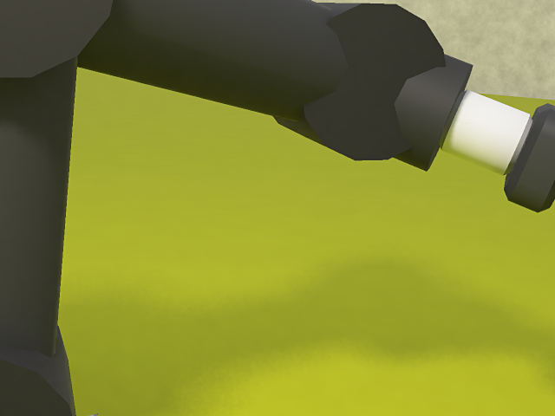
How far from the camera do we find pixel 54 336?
0.424 m

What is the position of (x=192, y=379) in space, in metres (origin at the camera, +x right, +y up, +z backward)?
(-0.068, -0.138, -0.718)

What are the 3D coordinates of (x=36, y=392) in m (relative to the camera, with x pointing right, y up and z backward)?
(-0.104, -0.079, -0.384)

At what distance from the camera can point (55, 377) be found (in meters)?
0.400

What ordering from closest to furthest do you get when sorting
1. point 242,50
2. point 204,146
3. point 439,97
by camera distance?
point 242,50 < point 439,97 < point 204,146

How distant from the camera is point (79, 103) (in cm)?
265.4

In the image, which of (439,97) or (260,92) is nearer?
(260,92)

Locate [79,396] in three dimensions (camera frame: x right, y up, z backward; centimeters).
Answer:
(-15.1, -14.3, -67.8)

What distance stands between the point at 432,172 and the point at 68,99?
1380 millimetres

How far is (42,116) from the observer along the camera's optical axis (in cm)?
38.0

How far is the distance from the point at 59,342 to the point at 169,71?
149 millimetres

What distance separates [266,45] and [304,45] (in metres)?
0.028

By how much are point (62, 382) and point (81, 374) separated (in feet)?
1.059

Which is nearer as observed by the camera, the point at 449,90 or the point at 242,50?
the point at 242,50

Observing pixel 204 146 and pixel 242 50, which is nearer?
pixel 242 50

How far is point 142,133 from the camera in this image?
2.077m

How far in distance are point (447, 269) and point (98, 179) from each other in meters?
0.694

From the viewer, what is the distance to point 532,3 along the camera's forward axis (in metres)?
3.379

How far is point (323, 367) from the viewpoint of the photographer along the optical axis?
2.469 ft

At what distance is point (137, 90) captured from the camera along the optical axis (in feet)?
10.259

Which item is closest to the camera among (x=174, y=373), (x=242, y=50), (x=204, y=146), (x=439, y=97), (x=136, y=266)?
(x=242, y=50)

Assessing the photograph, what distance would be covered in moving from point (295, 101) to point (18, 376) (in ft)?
0.701

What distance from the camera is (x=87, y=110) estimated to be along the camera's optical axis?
248.9 centimetres
